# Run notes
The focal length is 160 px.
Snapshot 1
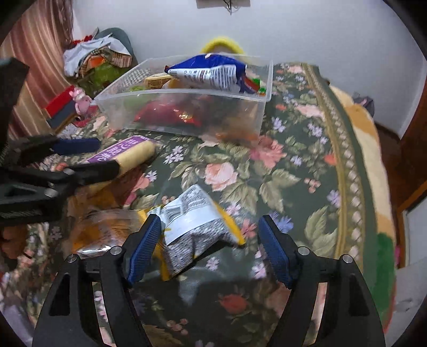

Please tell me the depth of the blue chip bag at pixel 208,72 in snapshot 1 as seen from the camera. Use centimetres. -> 14 centimetres
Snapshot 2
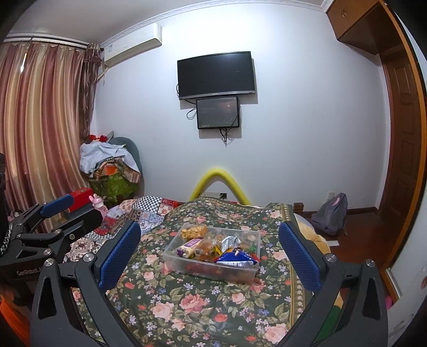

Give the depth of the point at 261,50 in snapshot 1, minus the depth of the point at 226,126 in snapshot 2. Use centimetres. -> -45 centimetres
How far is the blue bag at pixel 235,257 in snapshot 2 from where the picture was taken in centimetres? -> 36 centimetres
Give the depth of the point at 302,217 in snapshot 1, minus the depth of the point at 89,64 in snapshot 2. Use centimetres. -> -120 centimetres
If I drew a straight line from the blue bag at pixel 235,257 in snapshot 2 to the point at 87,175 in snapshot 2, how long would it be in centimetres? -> 178 centimetres
